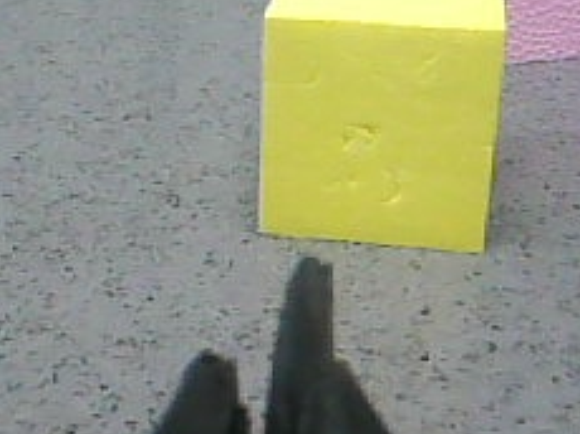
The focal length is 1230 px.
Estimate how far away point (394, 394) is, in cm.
26.5
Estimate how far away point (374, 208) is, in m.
0.322
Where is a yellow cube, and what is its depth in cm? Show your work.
Location: (384, 46)
Opposite edges: (263, 94), (497, 108)
Apparent span = √((497 - 263)² + (108 - 94)²) = 234 px
True span ≈ 5.9 cm
Distance = focal length × true span / apparent span = 1230 × 5.9 / 234 = 31.0 cm
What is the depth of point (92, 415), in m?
0.257
